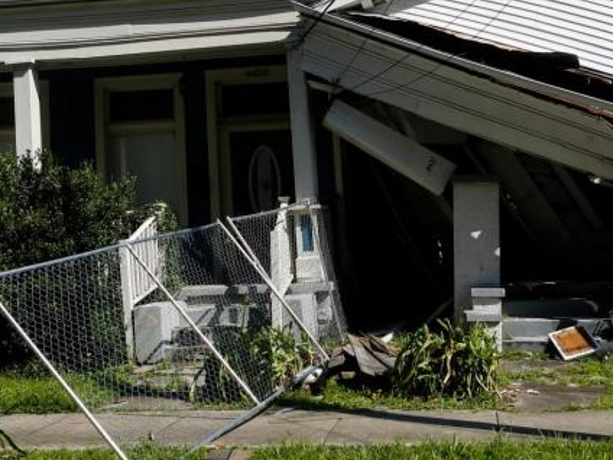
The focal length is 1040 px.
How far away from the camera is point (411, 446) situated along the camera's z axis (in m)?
7.36

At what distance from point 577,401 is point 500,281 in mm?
3335

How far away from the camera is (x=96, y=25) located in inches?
571

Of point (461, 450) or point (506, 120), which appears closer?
point (461, 450)

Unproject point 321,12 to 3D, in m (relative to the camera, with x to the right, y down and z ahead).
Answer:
(0.19, -2.77, 13.09)

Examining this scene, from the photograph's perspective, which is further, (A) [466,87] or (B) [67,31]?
(B) [67,31]

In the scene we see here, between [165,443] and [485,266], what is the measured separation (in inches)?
198

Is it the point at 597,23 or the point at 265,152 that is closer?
the point at 597,23

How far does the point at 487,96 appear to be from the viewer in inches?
457

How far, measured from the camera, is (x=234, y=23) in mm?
14124

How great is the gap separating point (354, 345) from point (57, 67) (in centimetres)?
747

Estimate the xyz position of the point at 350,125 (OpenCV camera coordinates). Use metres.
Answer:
(0.58, -1.37, 13.49)

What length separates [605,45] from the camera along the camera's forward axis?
13.2 metres

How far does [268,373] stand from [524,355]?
3135 millimetres

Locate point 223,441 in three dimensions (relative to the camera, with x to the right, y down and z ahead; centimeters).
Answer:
(-61, 157, 794)

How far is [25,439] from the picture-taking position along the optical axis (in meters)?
8.45

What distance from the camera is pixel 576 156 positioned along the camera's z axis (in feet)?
37.3

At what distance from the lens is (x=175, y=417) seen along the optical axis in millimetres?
8995

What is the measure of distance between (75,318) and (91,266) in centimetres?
156

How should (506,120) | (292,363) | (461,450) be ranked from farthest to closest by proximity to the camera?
(506,120) → (292,363) → (461,450)

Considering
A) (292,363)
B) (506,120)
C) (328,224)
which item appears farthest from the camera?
(328,224)

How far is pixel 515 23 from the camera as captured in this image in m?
13.6

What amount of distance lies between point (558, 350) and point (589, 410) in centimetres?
246
